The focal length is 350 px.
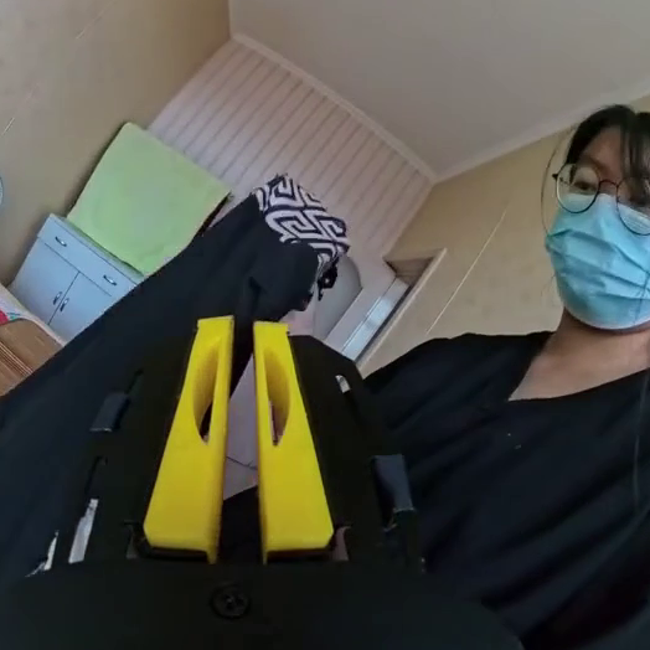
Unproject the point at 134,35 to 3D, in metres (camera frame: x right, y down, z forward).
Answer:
(-1.028, -1.770, 1.452)

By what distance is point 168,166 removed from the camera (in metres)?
2.089

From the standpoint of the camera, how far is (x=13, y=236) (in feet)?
5.027

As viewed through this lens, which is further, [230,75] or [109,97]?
[230,75]

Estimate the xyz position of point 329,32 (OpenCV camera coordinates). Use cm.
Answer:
(15.1, -214.7, 209.1)

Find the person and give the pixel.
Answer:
(591, 478)

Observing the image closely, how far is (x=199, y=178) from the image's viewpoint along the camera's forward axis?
7.058 ft

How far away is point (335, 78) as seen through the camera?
2562 mm

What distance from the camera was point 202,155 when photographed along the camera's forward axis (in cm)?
246.9

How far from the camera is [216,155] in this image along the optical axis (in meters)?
2.501

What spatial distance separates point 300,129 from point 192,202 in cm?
119.8

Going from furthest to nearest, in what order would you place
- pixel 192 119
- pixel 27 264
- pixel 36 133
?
pixel 192 119 > pixel 27 264 > pixel 36 133

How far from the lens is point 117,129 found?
194.8cm

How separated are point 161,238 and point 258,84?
5.399ft

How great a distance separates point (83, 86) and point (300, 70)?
6.225 ft

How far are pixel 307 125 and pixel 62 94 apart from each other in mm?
1931

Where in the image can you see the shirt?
(143, 342)

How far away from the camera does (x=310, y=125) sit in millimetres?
2707
